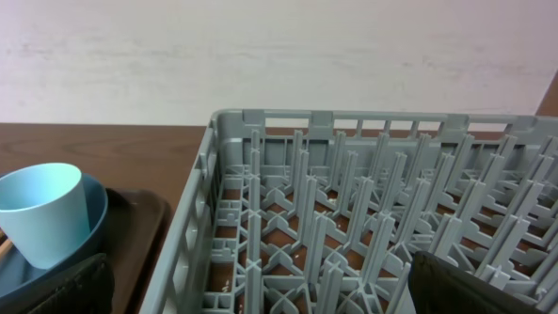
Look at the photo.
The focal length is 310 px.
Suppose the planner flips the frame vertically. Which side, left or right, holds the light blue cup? left
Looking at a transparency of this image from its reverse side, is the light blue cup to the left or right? right
